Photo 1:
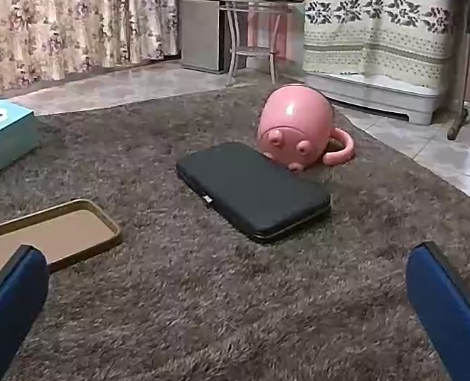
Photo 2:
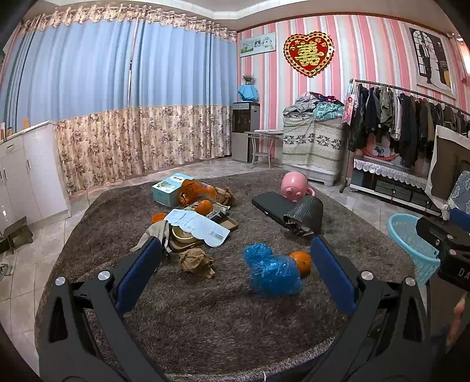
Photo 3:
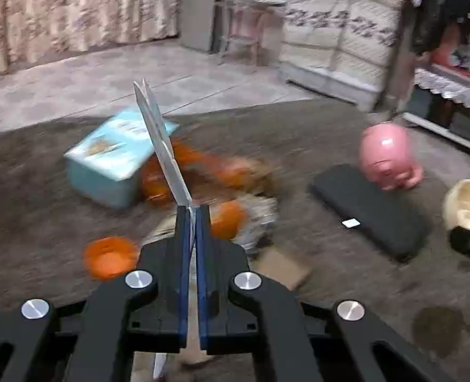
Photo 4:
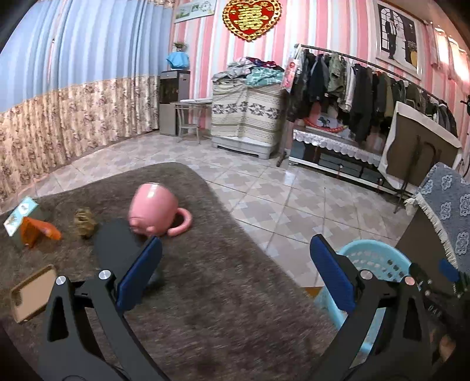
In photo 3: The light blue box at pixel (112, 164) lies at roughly 29.9 cm from the camera.
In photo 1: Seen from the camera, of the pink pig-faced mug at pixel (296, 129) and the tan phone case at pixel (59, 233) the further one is the pink pig-faced mug.
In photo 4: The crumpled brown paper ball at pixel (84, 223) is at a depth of 22.2 cm.
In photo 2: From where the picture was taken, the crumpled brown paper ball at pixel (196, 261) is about 24.5 cm away.
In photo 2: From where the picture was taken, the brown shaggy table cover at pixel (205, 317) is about 18.4 cm away.
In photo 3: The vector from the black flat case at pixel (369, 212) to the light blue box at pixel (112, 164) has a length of 28.0 cm.
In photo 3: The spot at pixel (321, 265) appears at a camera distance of 30.5 cm.
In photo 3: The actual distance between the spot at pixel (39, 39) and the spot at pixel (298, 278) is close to 236.9 cm.
